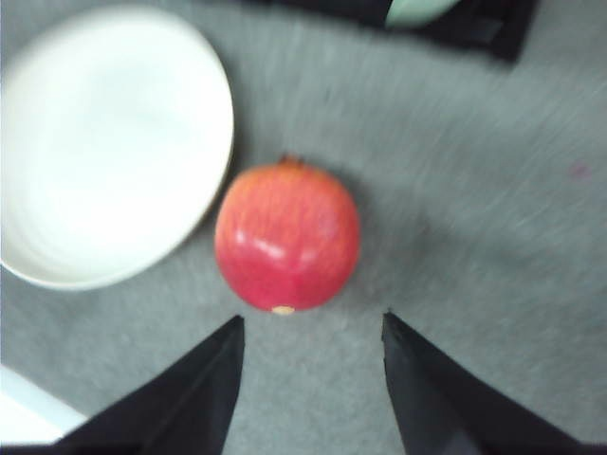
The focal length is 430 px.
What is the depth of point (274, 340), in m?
0.258
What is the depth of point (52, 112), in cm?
33.2
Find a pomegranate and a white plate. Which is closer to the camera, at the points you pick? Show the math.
Pomegranate: at (287, 231), depth ≈ 19.5 cm
White plate: at (119, 123), depth ≈ 31.6 cm
Depths: 19.5 < 31.6
Answer: pomegranate
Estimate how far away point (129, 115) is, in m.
0.316
